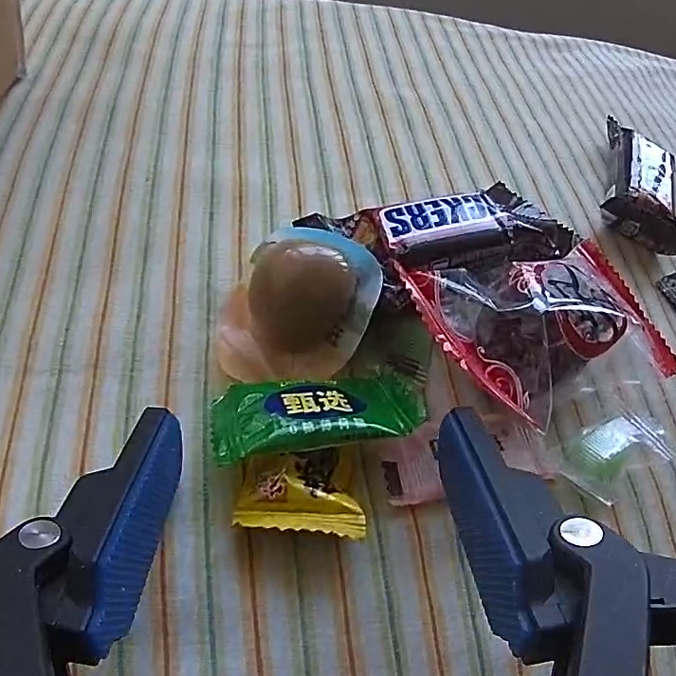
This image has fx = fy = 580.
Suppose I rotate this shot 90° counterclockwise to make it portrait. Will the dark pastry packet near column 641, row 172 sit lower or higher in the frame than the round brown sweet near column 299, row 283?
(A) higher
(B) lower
(A) higher
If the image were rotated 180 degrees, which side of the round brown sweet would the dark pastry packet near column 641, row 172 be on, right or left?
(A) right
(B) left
(B) left
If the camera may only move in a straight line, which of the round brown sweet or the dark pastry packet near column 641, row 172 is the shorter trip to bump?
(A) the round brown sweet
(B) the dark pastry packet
(A) the round brown sweet
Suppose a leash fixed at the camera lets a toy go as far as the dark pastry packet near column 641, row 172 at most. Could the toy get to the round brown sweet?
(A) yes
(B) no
(A) yes
